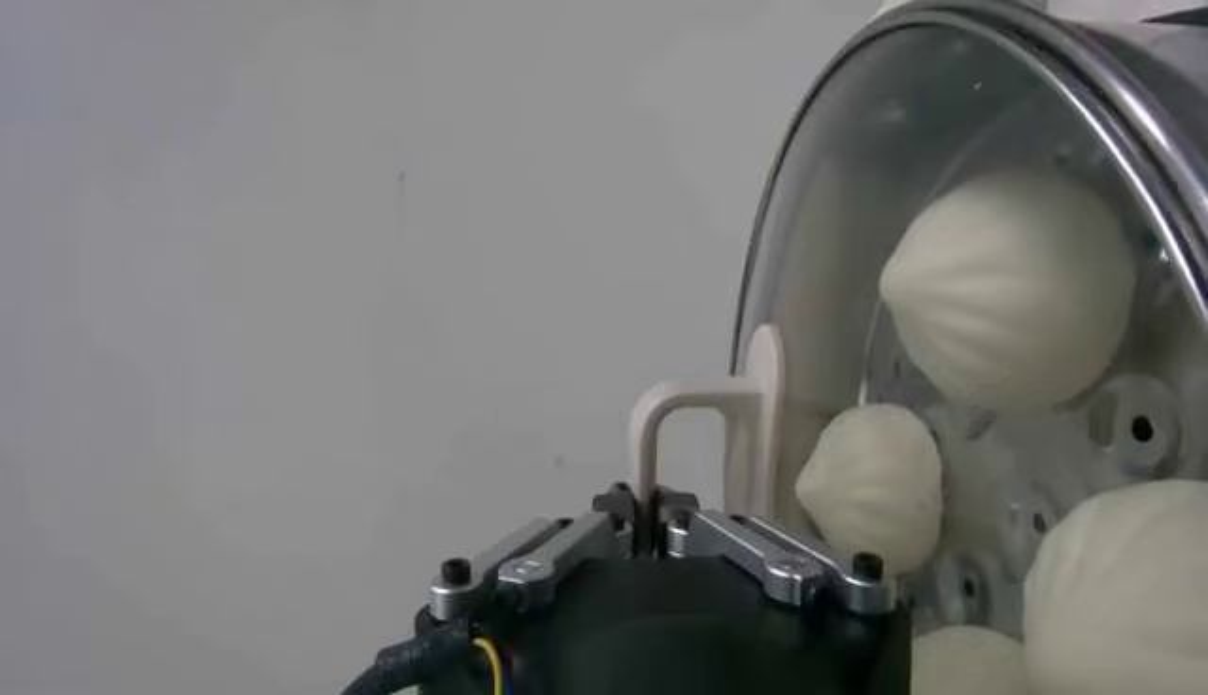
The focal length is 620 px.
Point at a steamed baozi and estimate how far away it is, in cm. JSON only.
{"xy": [1010, 267], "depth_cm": 17.4}
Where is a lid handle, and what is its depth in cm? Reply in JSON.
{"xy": [710, 393], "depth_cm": 23.8}
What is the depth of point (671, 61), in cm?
50.8
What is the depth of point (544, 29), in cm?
50.3
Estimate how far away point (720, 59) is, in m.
0.510
